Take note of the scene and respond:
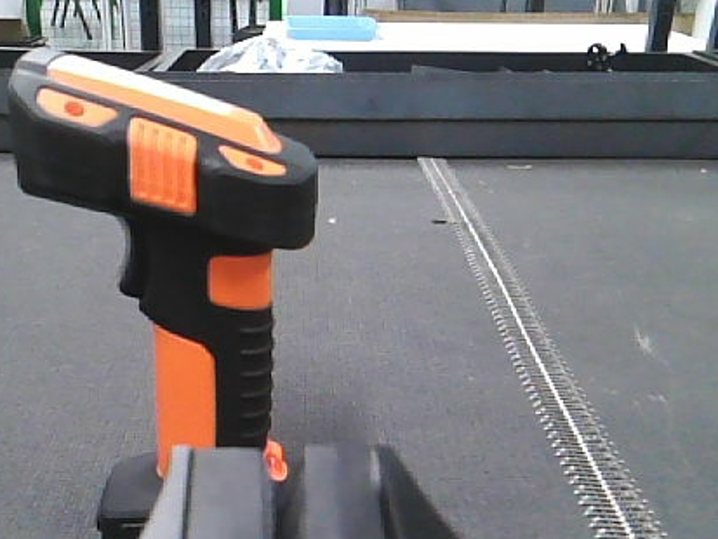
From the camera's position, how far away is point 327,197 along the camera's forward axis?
778 mm

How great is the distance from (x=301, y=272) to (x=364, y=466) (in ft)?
1.666

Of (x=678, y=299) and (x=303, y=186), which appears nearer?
(x=303, y=186)

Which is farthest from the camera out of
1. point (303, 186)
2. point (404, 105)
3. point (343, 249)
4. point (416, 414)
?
point (404, 105)

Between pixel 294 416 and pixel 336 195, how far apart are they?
0.373 meters

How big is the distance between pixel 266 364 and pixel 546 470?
158 millimetres

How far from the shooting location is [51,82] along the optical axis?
0.260 meters

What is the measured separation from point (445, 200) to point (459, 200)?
1.2cm

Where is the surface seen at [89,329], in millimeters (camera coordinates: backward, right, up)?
(-508, -163, -36)

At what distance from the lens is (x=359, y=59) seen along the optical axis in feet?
6.335

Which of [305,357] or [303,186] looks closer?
[303,186]

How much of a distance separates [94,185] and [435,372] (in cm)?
26.9

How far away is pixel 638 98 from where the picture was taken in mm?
901

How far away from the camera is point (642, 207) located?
769 millimetres

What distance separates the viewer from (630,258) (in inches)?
25.97

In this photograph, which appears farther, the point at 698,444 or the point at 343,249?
the point at 343,249

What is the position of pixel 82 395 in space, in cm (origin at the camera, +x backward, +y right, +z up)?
(-43.7, -14.4, -6.6)

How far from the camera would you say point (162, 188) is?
263mm

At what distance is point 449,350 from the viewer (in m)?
0.510

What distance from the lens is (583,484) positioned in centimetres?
39.4

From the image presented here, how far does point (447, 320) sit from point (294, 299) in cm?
9.9

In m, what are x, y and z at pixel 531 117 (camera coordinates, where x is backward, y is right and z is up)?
(-0.905, 0.174, 0.156)

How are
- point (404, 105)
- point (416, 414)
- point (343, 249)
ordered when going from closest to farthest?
point (416, 414) < point (343, 249) < point (404, 105)
